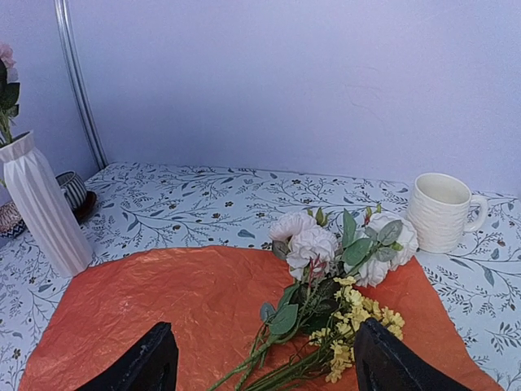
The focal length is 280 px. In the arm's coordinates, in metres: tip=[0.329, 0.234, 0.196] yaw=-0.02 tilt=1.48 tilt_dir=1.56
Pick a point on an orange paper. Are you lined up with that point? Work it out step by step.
Orange paper: at (210, 291)
Where the gripper would land if lowered straight down: below the image
Gap right in the image ≈ -0.085 m
Gap up in the image ≈ 0.164 m
Image right, in the arm's axes = (cos(yaw), sin(yaw)) = (cos(-0.02), sin(-0.02)) = (1.000, -0.020)
Image up, in the arm's axes = (-sin(yaw), cos(yaw)) = (0.020, 1.000)
Move = gap right · image right + gap up · image up = -0.085 · (1.000, -0.020) + 0.164 · (0.020, 1.000) = (-0.082, 0.166) m
Target = tip + move = (0.329, 0.234) + (-0.082, 0.166) = (0.247, 0.400) m
Length of the move = √((-0.082)² + 0.166²) = 0.185 m
Lined up (within 0.02 m)? 0.185 ≥ 0.02, so no
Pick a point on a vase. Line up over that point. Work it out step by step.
Vase: at (33, 187)
Where the gripper would land if lowered straight down: below the image
Gap right in the image ≈ -0.327 m
Gap up in the image ≈ 0.211 m
Image right, in the arm's axes = (cos(yaw), sin(yaw)) = (cos(-0.02), sin(-0.02)) = (1.000, -0.020)
Image up, in the arm's axes = (-sin(yaw), cos(yaw)) = (0.020, 1.000)
Move = gap right · image right + gap up · image up = -0.327 · (1.000, -0.020) + 0.211 · (0.020, 1.000) = (-0.323, 0.218) m
Target = tip + move = (0.329, 0.234) + (-0.323, 0.218) = (0.006, 0.452) m
Length of the move = √((-0.323)² + 0.218²) = 0.390 m
Lined up already (within 0.02 m)? 0.390 ≥ 0.02, so no
